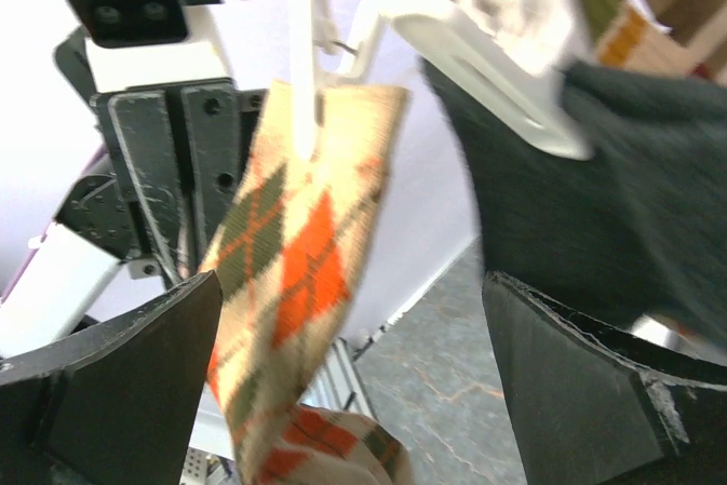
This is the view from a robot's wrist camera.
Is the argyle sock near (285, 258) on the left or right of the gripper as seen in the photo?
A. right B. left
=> B. left
